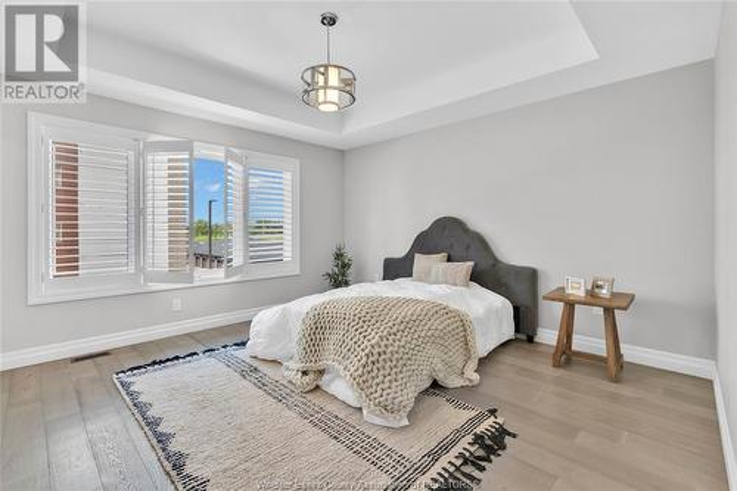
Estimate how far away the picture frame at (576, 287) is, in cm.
300.8
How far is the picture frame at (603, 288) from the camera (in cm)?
291.2
